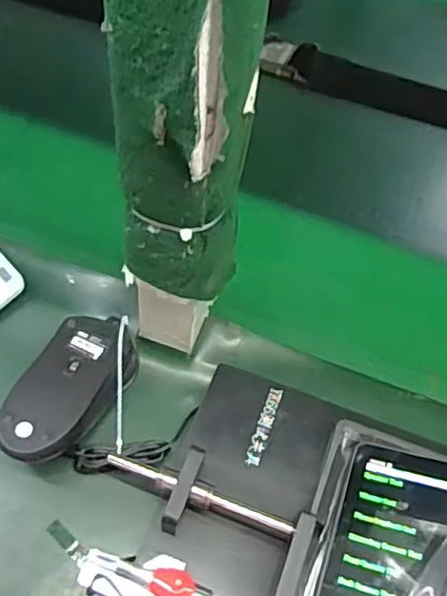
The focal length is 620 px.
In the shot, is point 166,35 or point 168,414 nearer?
point 166,35

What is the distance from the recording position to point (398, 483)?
379 millimetres

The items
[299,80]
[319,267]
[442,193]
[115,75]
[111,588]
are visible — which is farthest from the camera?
[299,80]

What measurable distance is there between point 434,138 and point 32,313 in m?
0.425

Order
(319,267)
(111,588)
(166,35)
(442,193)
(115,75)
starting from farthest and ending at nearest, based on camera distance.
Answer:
(442,193) > (319,267) > (111,588) > (115,75) > (166,35)

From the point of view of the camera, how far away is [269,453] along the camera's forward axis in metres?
0.410

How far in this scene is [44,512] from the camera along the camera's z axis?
39.2cm

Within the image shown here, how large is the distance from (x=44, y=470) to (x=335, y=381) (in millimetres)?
218

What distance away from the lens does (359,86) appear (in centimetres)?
65.5

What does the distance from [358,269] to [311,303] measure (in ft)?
0.173

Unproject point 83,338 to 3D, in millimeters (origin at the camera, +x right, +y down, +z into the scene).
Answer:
(-99, 29, 426)

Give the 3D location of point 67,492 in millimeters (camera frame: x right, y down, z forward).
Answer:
(-105, 131, 400)

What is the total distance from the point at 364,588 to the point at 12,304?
12.32 inches

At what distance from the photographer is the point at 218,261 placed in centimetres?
36.3

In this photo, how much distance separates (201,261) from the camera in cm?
34.5

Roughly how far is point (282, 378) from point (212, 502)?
4.56 inches

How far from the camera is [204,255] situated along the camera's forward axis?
34.3 centimetres

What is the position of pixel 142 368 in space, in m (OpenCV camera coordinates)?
(-0.060, 0.053, 0.449)

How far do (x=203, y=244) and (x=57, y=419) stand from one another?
151mm

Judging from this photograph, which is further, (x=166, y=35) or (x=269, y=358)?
(x=269, y=358)

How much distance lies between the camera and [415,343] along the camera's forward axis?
1.627ft

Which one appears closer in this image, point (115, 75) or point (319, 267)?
point (115, 75)

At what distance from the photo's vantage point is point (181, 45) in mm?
236
